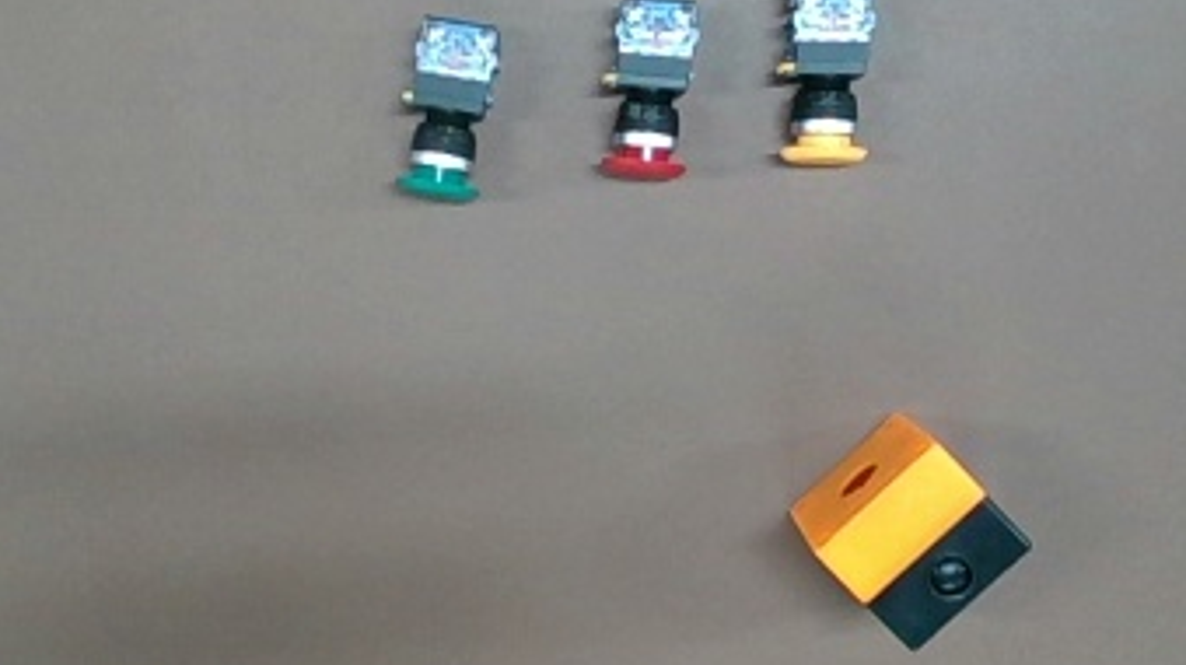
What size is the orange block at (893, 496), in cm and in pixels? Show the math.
Real span ~ 6.9 cm
Edges: (822, 561), (942, 453)
Apparent span = sqrt((942 - 822)**2 + (561 - 453)**2) = 161 px
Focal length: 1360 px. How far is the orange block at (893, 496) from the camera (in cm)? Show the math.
Depth = focal length * real span / apparent span = 1360 * 6.9 / 161 = 58.3 cm
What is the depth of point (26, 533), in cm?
66.8
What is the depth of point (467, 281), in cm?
64.8
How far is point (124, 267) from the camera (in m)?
0.648
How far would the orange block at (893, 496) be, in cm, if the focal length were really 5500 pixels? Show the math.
Depth = focal length * real span / apparent span = 5500 * 6.9 / 161 = 235.7 cm
